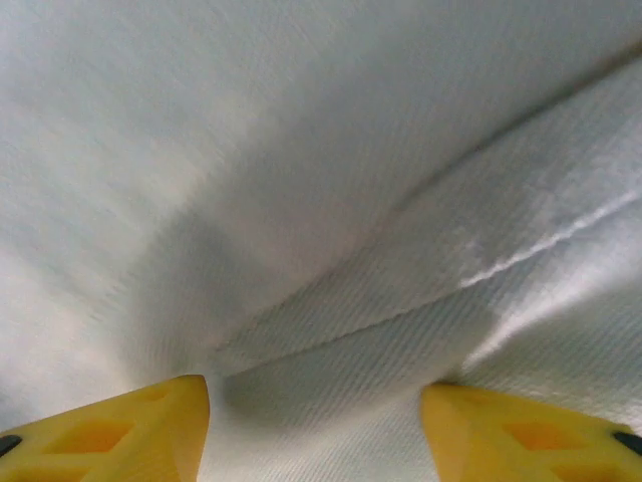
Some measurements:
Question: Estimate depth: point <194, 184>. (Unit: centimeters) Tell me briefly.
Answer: Roughly 7.7 cm.

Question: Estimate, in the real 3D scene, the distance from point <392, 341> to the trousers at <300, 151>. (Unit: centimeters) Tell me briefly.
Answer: My estimate is 4.4 cm.

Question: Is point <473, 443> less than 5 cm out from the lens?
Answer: Nope

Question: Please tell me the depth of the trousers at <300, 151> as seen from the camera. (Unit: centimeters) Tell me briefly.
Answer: It's about 6.9 cm away.

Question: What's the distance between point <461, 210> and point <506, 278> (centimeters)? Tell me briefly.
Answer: 1.6 cm or so.

